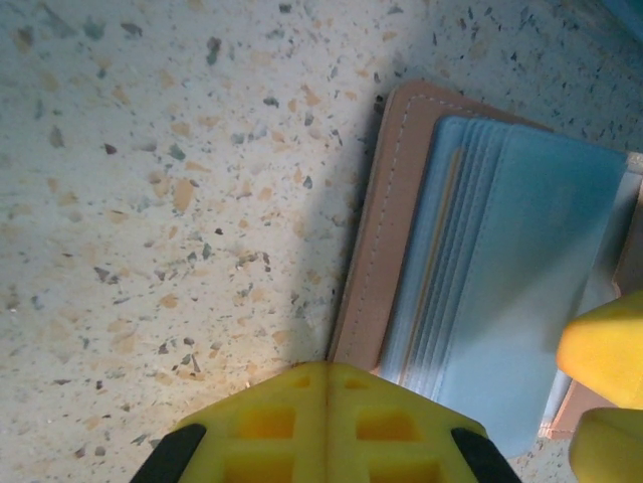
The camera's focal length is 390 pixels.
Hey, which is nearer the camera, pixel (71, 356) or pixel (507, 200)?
Pixel (71, 356), I think.

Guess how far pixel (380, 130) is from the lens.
Pixel (380, 130) sits about 3.3 inches away.

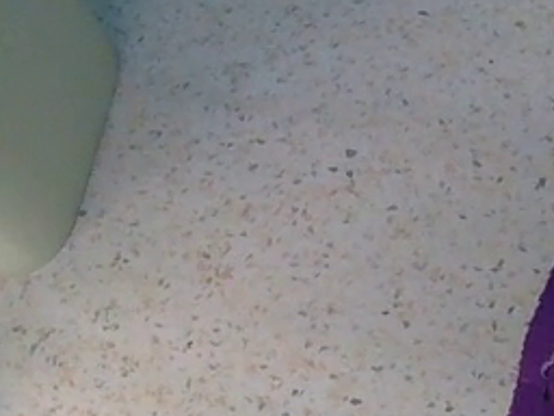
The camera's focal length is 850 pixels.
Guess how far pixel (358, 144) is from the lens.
Pixel (358, 144) sits about 12.7 inches away.

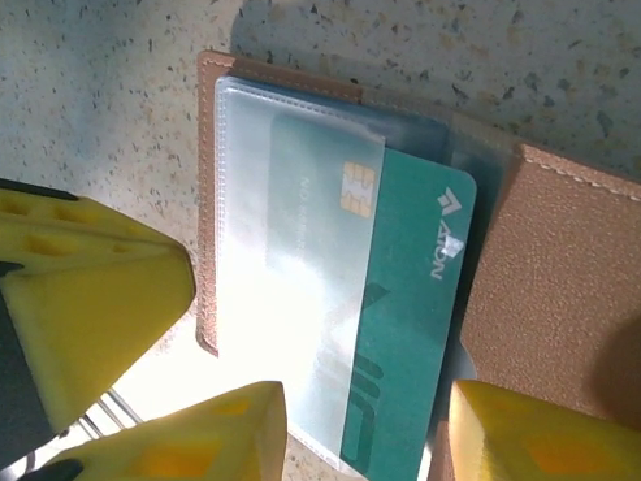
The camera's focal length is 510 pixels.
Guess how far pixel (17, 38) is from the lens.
Pixel (17, 38) sits about 9.6 inches away.

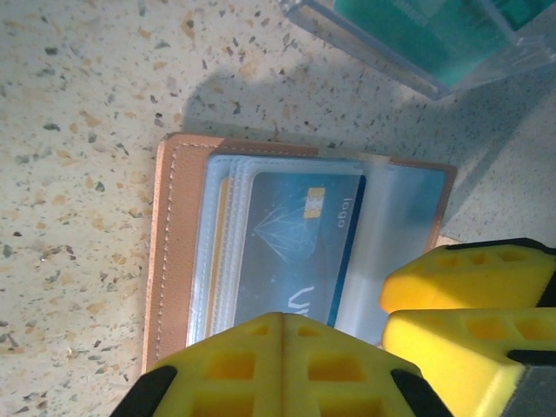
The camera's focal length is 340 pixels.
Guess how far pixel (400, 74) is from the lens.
Pixel (400, 74) sits about 5.7 inches away.

